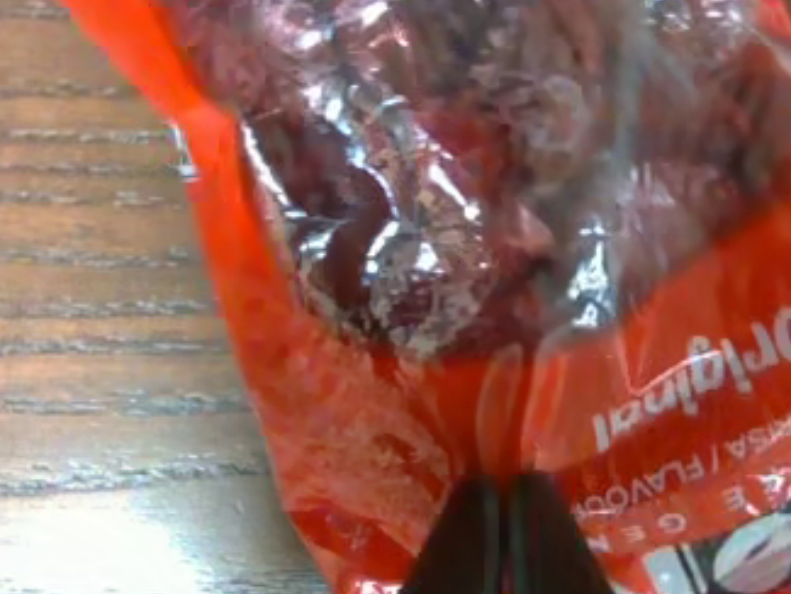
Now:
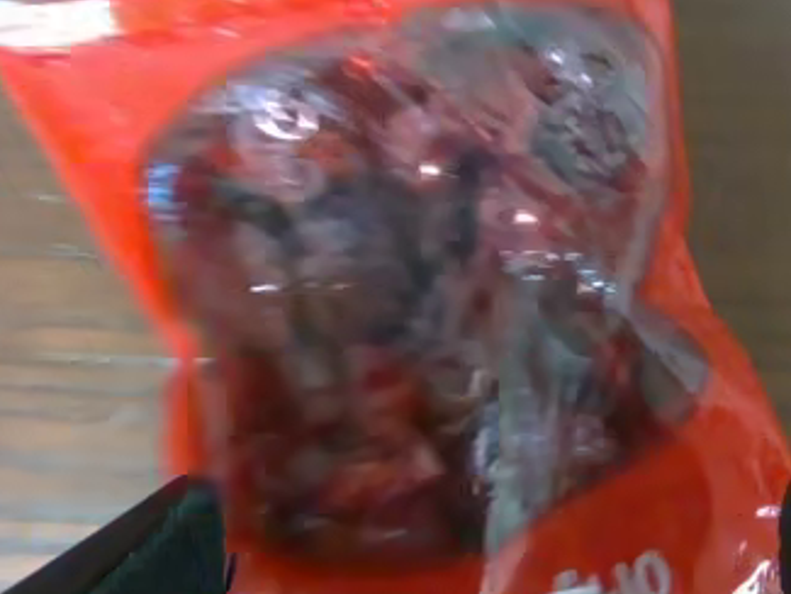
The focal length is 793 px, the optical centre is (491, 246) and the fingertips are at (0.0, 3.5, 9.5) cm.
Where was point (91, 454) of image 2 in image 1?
[92, 241]
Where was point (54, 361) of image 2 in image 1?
[32, 135]
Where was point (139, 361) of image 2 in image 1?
[136, 133]
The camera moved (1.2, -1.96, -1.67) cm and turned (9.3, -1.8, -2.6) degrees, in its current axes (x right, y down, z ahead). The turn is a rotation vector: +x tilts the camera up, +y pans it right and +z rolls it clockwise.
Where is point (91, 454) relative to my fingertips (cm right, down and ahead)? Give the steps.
Match in image 1: (92, 241)
Lens distortion: small
With the camera's turn undone = (92, 241) rotated by (-9.3, 1.8, 2.6) degrees = (117, 352)
Shift in y = 352 − 454 = -102 px
Pixels from centre = 352 − 246 = 106 px
Depth = (focal length × move down − pixels from centre × move ahead) / shift = (793 × (-1.96) − 106 × (-1.67)) / (-102) = (-1554.28 − (-177.02)) / (-102) = -1377.26 / (-102) = 13.5 cm
Right of the camera = (x − centre x) × depth / focal length = (91 − 491) × 13.5 / 793 = -6.8 cm
Down from the camera = (y − centre y) × depth / focal length = (454 − 246) × 13.5 / 793 = 3.5 cm
From the fingertips = (right, down, depth) − fingertips = (-6.8, 3.5, 13.5) − (0.0, 3.5, 9.5) = (-6.8, 0.0, 4.0) cm
Is that point where the fingertips would close? no
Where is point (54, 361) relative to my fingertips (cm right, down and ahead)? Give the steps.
Match in image 1: (32, 135)
Lens distortion: small
With the camera's turn undone = (32, 135) rotated by (-9.3, 1.8, 2.6) degrees = (72, 246)
Shift in y = 246 − 361 = -115 px
Pixels from centre = 246 − 246 = 0 px
Depth = (focal length × move down − pixels from centre × move ahead) / shift = (793 × (-1.96) − 0 × (-1.67)) / (-115) = (-1554.28 − 0) / (-115) = -1554.28 / (-115) = 13.5 cm
Right of the camera = (x − centre x) × depth / focal length = (54 − 491) × 13.5 / 793 = -7.4 cm
Down from the camera = (y − centre y) × depth / focal length = (361 − 246) × 13.5 / 793 = 2.0 cm
From the fingertips = (right, down, depth) − fingertips = (-7.4, 2.0, 13.5) − (0.0, 3.5, 9.5) = (-7.4, -1.5, 4.0) cm
Is that point where the fingertips would close? no
